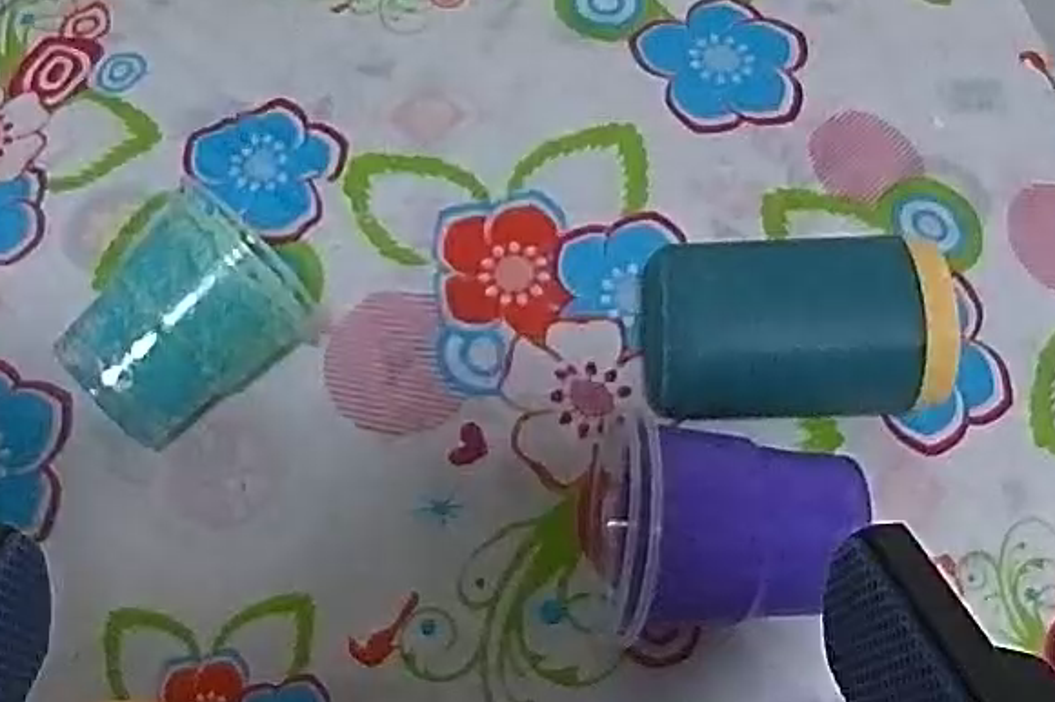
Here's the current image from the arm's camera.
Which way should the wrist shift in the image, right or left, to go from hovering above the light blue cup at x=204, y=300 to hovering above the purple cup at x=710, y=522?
right
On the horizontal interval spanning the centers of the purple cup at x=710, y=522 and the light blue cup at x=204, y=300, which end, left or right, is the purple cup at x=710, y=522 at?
right
